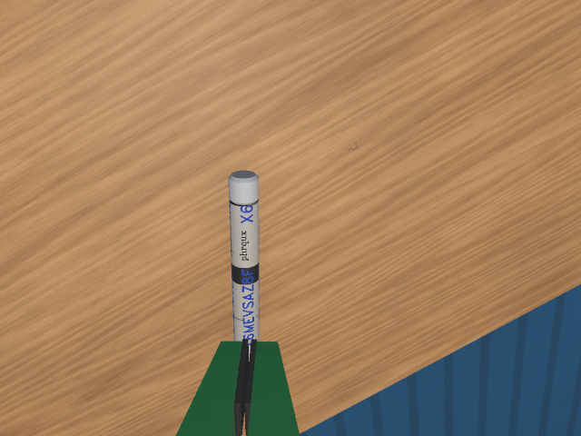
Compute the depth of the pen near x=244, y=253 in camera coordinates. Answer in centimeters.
14.1 centimeters
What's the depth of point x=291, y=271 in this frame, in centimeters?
15.9 centimeters
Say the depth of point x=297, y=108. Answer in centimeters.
13.3 centimeters
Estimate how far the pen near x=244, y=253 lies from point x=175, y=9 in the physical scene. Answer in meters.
0.074 meters
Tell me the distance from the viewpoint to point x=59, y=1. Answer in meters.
0.110 meters
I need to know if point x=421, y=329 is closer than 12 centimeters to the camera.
nope
